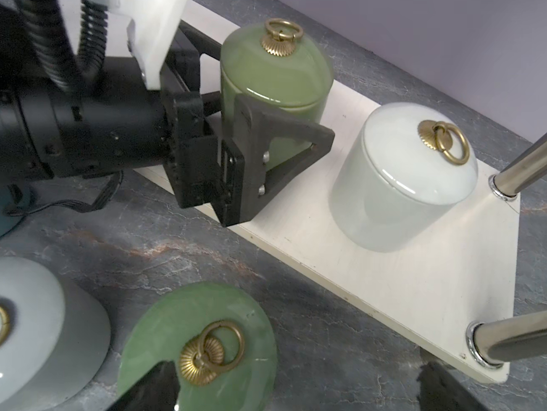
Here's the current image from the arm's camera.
Which side of the green canister near (274, 64), right or left from the camera's view, can a gripper come in from sideways with no risk of bumping the glossy white ceramic canister near (2, 358)? right
Compared with the right side of the image, does the left side show less or more of the glossy white ceramic canister near (2, 358)? more
Going from the top of the image toward the bottom, which do you get to later: the green canister near (274, 64) or the glossy white ceramic canister near (2, 358)? the glossy white ceramic canister
